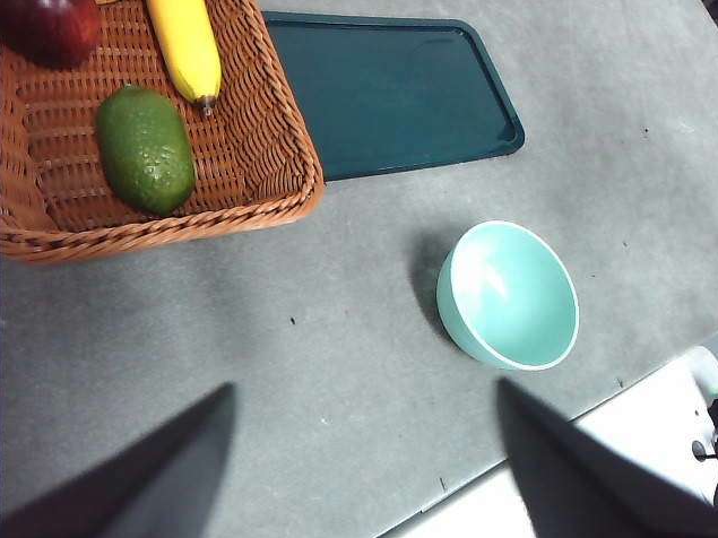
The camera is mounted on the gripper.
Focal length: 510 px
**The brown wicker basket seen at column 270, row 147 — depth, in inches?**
14.3 in.

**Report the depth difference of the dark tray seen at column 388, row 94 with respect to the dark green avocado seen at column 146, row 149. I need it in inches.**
7.3 in.

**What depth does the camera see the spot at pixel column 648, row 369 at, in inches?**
19.8 in.

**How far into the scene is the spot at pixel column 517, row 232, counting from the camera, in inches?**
16.6 in.

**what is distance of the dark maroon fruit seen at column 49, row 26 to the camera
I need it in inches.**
12.2 in.

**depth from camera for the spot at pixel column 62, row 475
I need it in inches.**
11.0 in.

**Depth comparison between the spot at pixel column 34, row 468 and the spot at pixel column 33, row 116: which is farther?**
The spot at pixel column 33, row 116.

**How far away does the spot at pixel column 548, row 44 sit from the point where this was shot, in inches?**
24.9 in.

